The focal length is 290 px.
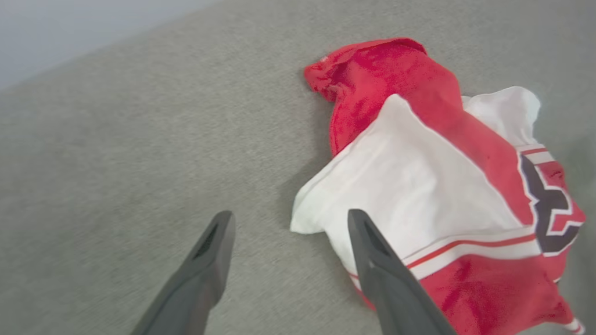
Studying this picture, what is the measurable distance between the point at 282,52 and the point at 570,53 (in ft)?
1.28

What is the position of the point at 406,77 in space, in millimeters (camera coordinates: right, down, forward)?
(89, -74, 236)

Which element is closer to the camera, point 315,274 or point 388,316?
point 388,316

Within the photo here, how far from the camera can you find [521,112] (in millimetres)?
251

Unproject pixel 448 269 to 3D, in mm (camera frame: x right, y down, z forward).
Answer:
(106, 72, 199)

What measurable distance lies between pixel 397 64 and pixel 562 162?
231 mm

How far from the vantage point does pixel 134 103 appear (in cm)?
21.7

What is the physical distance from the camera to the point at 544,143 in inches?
11.90

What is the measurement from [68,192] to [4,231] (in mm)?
46

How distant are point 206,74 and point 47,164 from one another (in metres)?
0.13

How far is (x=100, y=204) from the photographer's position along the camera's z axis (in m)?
0.19

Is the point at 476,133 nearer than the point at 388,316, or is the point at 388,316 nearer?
the point at 388,316

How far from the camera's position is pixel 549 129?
0.31 meters

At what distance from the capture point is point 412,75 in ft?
0.78

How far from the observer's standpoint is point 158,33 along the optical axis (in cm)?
24.2

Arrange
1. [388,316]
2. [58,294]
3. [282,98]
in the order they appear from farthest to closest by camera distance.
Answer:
[282,98], [58,294], [388,316]

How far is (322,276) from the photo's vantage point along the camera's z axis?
211 millimetres

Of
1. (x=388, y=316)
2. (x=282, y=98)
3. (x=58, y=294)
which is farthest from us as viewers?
(x=282, y=98)

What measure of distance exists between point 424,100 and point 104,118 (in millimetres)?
245

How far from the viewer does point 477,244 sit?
188mm

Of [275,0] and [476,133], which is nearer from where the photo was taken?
[476,133]

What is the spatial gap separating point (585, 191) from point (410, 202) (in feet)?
0.87

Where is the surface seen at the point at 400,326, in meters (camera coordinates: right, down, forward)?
(0.024, 0.038, 0.067)
